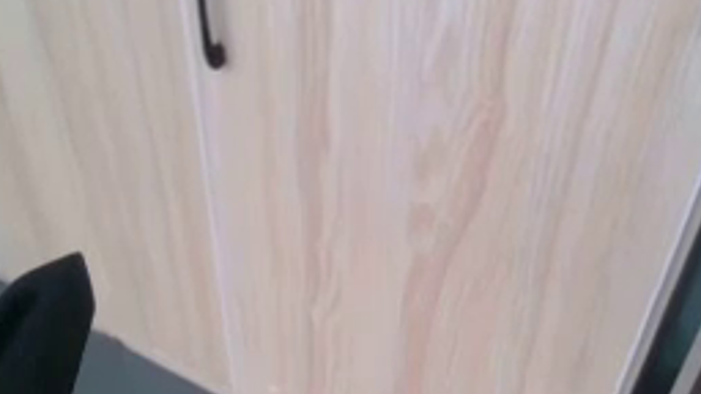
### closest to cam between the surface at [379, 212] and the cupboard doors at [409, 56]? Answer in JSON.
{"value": "cupboard doors at [409, 56]"}

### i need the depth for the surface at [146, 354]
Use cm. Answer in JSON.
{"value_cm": 118.7}

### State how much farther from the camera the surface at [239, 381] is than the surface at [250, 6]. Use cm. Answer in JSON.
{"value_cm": 36.1}

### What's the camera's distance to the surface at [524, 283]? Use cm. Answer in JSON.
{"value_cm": 75.4}

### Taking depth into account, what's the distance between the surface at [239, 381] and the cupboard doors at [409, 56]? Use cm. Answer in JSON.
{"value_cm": 56.1}

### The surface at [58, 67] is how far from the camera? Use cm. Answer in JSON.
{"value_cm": 91.7}

